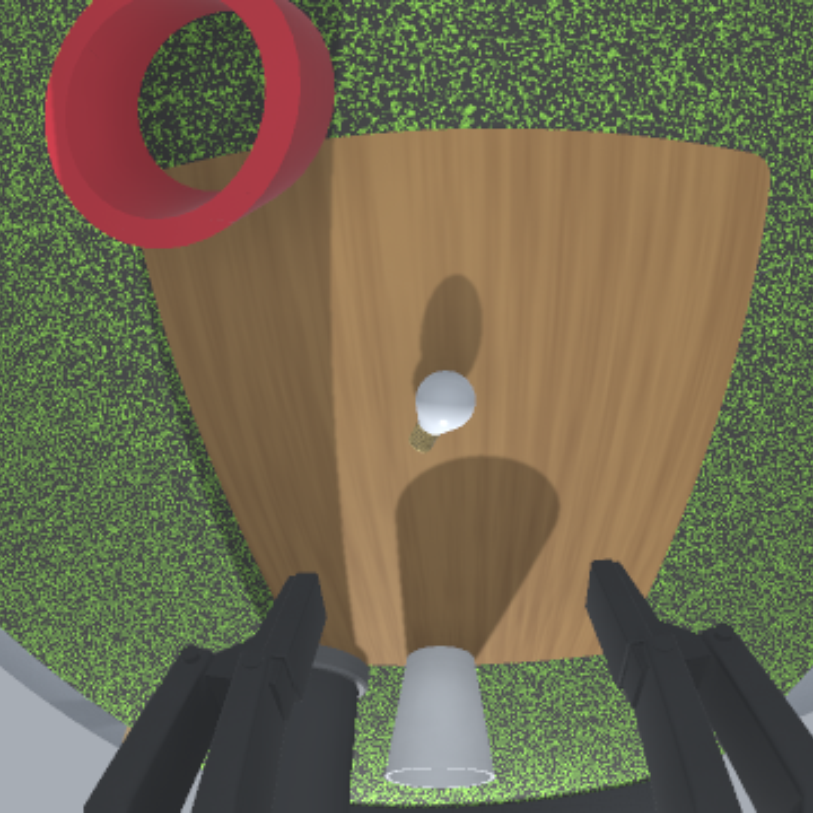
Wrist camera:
Operator: Within 40 mm, is the end effector aimed at the bulb? Answer yes or no.
Robot: Yes
Operator: Looking at the gripper, is the roll of tape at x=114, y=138 off to its left or its right? Reply in plain English.
Robot: Compared with the jaws, the roll of tape is off to the left.
Operator: I need to center on the surface at x=77, y=346. Shift left or right? Reply in plain English.
Robot: Relative to the end effector, the surface at x=77, y=346 falls on the left.
Operator: Along the hand's own axes, what displacement gets it to the cup? [millimeters] Reply in plain English.
Robot: In gripper coordinates, the offset from the fingertips to the cup is 4 mm left, 223 mm down and 122 mm forward.
Operator: As the gripper's camera sees it, which way, up or down, to aim at the roll of tape? Reply in plain English.
Robot: To point straight at the roll of tape, the robot's hand shifts in its camera picture up.
Operator: Along the gripper's pointing direction, would the bulb lie beyond a 40 mm advance? Answer yes or no.
Robot: Yes
Operator: depth of the roll of tape
[millimeters] Reply in plain English.
Robot: The camera depth at the roll of tape is 138 mm.
